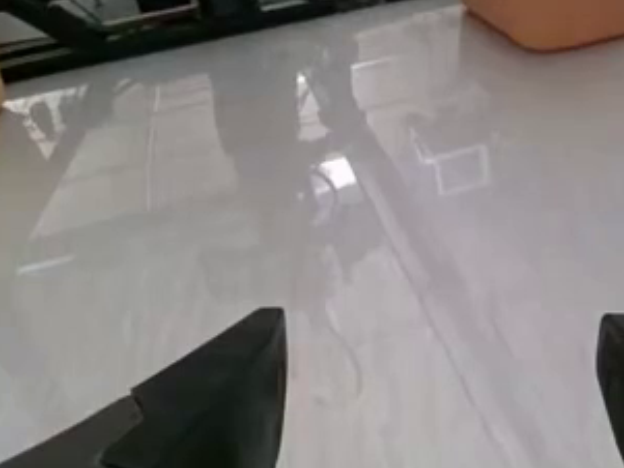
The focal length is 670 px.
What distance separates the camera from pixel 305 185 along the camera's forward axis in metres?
0.389

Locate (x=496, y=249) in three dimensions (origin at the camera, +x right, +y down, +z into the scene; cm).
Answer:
(8.7, 0.7, 30.6)

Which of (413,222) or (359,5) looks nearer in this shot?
(413,222)

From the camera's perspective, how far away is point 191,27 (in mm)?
689

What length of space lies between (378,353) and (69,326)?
0.487ft

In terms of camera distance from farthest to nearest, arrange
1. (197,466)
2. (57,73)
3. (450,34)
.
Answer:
(57,73) > (450,34) > (197,466)

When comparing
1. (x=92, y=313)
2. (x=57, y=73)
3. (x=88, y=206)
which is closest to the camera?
(x=92, y=313)

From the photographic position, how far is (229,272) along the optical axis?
13.09 inches

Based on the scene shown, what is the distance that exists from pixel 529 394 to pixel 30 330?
22.8 centimetres

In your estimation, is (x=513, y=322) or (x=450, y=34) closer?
(x=513, y=322)

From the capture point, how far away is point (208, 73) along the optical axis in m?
0.587

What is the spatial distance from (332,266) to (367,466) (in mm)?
114

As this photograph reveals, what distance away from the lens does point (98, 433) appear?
0.068 meters

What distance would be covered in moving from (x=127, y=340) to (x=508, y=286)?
0.557 ft

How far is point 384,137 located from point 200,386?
0.357m

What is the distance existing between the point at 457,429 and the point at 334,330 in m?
0.073

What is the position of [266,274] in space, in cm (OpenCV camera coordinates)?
(-2.1, 1.9, 32.5)

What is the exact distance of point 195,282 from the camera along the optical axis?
33.1cm

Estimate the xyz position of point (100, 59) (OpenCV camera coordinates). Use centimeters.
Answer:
(-20.9, -17.5, 68.8)

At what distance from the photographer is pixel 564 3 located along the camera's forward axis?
0.483 metres

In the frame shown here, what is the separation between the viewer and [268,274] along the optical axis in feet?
1.065

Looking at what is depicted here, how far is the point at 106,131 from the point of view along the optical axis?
51.7 cm

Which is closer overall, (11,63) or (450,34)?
(450,34)
